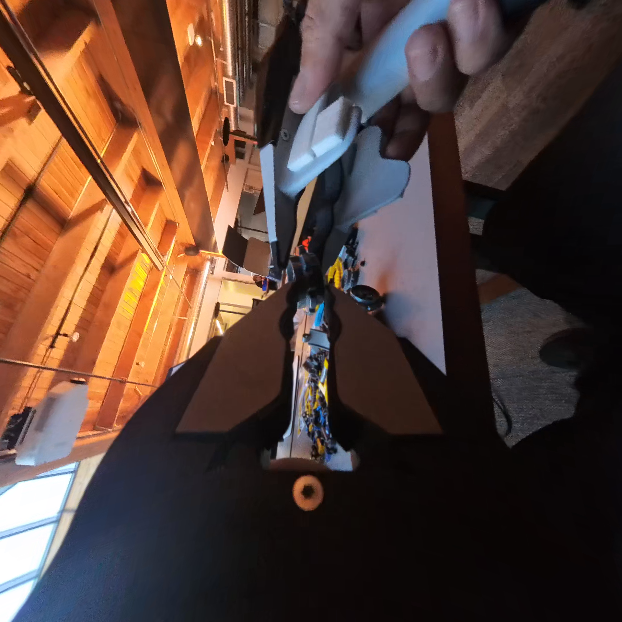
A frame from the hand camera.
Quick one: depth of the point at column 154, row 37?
3226 millimeters

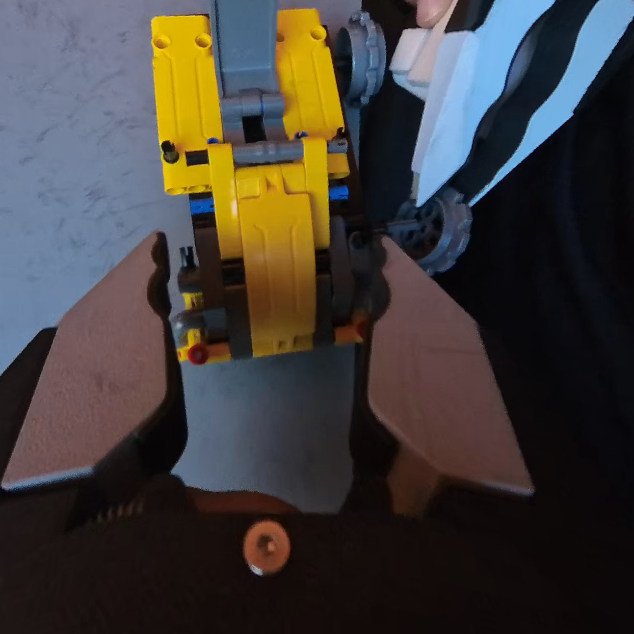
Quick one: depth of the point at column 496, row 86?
144 millimeters

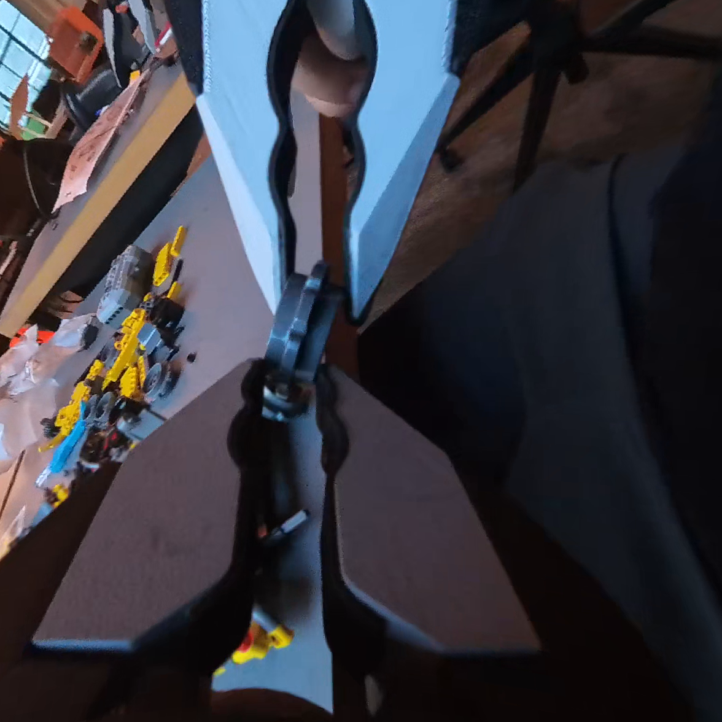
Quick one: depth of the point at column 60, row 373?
669 millimeters

